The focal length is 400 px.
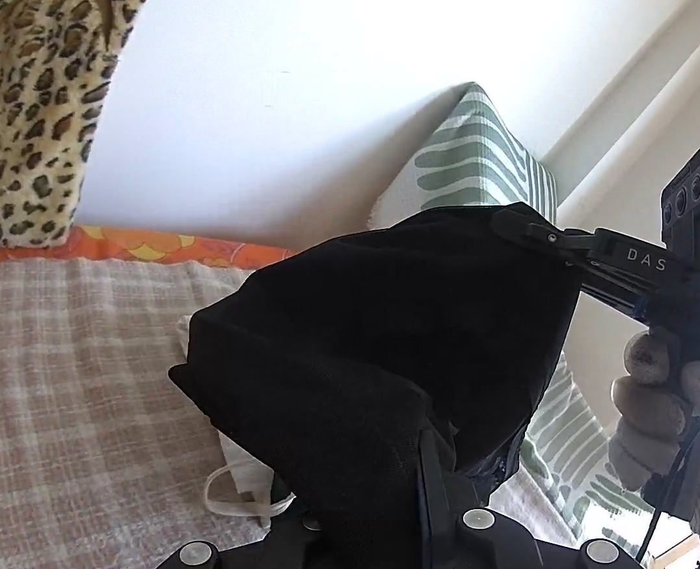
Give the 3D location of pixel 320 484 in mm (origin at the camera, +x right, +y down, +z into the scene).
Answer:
(-8, 48, 89)

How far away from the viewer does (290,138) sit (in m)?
0.58

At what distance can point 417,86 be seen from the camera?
24.86 inches

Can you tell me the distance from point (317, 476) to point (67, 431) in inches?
9.24

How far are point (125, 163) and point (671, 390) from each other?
588mm

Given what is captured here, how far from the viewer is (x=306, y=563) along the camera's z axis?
0.207ft

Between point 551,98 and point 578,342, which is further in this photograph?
point 578,342

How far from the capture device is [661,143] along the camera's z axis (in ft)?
3.57

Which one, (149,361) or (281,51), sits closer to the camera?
(149,361)

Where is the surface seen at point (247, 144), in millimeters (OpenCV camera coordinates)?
(-150, -204, 545)

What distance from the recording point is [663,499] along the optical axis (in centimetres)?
14.7

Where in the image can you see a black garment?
[380,336]

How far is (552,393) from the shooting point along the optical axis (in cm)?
92.6

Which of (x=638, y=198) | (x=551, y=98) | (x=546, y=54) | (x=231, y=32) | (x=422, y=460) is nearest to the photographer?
(x=422, y=460)

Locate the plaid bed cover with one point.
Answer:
(15, 414)

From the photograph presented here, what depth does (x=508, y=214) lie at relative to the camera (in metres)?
0.22

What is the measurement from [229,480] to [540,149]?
3.595 ft

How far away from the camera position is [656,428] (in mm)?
160

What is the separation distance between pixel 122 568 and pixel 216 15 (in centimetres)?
52.9
